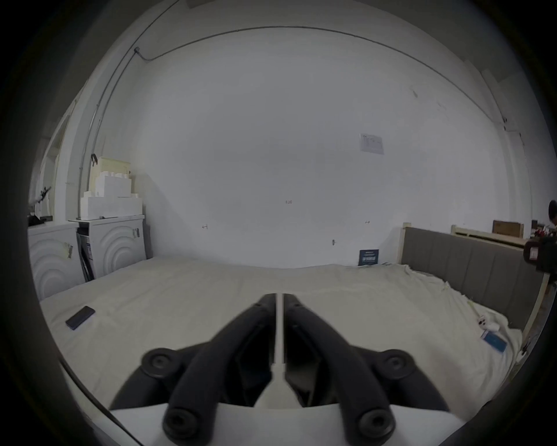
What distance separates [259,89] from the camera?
1.095 meters

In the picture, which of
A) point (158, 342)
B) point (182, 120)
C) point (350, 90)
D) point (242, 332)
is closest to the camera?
point (242, 332)

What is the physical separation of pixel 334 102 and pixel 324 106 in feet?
0.386

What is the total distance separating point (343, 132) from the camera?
43.32 inches

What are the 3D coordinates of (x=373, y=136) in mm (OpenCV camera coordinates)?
(778, -718, 1087)

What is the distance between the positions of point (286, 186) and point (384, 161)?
33.19 inches

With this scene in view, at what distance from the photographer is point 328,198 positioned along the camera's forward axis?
1.150 metres

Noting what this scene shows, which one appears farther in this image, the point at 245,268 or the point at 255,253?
the point at 255,253

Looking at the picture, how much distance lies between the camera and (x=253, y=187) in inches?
45.92

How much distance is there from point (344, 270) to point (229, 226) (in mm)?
879

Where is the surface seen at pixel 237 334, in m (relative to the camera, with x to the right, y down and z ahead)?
(-0.019, 0.051, 0.063)

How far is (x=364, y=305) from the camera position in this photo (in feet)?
1.945

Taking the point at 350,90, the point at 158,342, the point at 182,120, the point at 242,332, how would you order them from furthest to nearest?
the point at 182,120 > the point at 350,90 > the point at 158,342 > the point at 242,332

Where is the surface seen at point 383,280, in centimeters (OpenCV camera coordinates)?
(61.4, 33.3, 80.9)

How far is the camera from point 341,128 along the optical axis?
1098 millimetres

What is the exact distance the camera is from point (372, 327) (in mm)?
447

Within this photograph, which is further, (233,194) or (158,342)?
(233,194)

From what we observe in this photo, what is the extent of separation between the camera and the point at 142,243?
1092 millimetres

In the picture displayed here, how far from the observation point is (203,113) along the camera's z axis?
3.718 ft

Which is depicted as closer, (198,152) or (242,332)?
(242,332)

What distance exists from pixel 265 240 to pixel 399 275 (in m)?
0.962

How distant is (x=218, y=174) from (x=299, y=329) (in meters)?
1.272

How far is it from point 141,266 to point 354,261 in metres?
1.565
